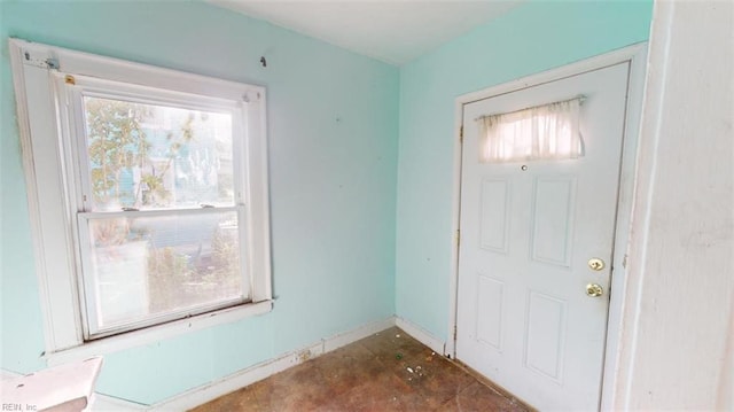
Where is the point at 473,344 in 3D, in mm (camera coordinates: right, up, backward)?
(790, -1033, -2053)

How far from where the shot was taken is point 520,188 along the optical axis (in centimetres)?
172

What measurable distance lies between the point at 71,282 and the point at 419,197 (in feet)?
7.35

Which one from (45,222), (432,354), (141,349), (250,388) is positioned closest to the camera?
(45,222)

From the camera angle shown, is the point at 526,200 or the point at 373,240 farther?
the point at 373,240

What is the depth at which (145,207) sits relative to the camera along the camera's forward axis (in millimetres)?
1575

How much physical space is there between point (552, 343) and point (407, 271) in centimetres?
120

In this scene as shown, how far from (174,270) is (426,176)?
1.90 meters

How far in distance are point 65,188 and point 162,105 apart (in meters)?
0.62

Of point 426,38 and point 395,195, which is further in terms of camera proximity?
point 395,195

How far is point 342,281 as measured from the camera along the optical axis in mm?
2352

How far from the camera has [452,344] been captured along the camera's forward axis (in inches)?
85.8

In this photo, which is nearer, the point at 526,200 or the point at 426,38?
the point at 526,200

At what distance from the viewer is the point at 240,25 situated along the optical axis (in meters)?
1.73

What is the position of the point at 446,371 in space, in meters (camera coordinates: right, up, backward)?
(0.60, -1.24, -2.06)

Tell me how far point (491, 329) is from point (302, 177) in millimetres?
1738

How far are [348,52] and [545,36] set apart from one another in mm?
1349

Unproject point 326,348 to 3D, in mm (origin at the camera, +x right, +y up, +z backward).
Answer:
(-336, -1174, -2277)

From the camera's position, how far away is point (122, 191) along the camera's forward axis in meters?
1.51

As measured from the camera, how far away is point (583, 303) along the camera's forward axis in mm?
1488

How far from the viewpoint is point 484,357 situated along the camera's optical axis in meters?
1.98

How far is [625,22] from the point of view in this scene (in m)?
1.28

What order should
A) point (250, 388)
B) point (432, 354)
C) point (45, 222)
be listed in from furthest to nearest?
point (432, 354), point (250, 388), point (45, 222)
